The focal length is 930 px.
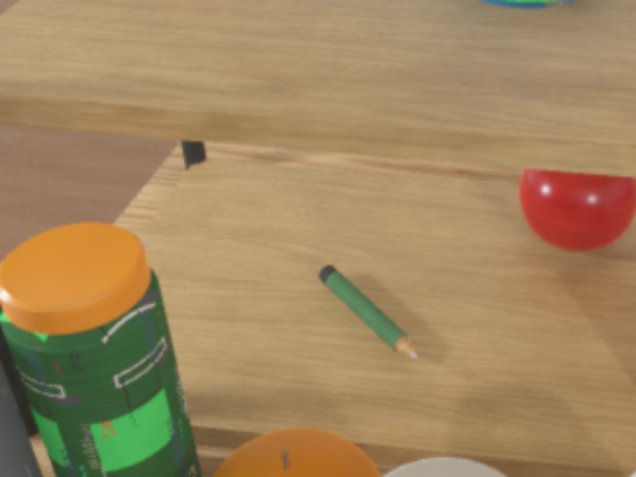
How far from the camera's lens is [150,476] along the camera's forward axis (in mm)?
438

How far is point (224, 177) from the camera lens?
2.276ft

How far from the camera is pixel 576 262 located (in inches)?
22.95

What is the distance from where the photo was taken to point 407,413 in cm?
49.8

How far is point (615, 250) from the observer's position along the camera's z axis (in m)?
0.589

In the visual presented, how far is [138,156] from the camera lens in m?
2.016

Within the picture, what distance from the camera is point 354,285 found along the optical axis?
57.1 centimetres

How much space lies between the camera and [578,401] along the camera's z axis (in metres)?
0.491
